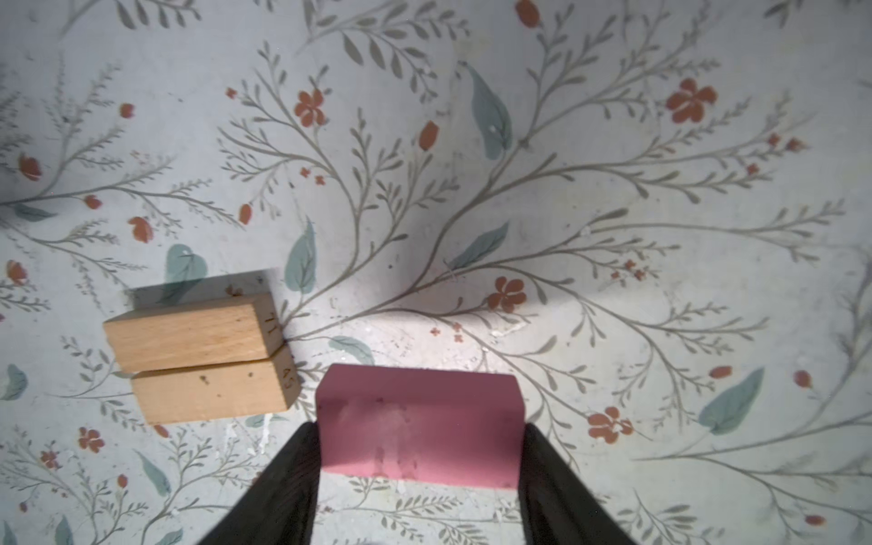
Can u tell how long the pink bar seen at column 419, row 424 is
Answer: About 59 millimeters.
